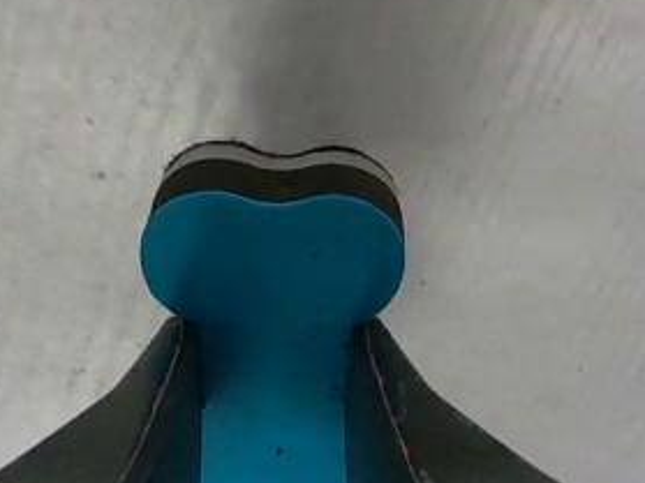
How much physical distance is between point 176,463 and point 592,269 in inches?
4.71

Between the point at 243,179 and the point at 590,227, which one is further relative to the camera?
the point at 590,227

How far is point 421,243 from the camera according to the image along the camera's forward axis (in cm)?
19.5

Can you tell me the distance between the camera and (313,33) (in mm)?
179

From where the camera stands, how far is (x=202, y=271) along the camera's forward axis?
0.446 ft

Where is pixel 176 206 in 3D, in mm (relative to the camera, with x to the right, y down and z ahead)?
(-21, -5, 131)

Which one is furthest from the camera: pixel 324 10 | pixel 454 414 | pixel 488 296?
pixel 488 296

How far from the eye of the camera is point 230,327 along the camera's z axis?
14.0 cm

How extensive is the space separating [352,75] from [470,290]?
0.05m

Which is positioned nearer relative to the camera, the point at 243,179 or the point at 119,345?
the point at 243,179

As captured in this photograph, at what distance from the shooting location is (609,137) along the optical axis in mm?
184

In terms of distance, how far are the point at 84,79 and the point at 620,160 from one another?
0.11 metres

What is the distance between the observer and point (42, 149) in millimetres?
193

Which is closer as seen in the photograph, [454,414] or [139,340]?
[454,414]

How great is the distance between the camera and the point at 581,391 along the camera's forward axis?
8.22 inches

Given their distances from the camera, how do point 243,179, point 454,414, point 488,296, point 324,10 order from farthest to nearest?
point 488,296 > point 324,10 > point 243,179 > point 454,414

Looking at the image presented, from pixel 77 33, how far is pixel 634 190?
11.9 cm

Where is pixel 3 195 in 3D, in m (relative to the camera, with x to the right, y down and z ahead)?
(-0.071, -0.010, 0.198)

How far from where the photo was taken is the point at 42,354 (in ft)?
0.71

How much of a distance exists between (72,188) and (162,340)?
78 mm

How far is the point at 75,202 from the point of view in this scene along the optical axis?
19.8cm

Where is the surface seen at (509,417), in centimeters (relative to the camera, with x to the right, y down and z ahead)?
(4.4, 4.1, 21.3)

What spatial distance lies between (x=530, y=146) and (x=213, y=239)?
81mm
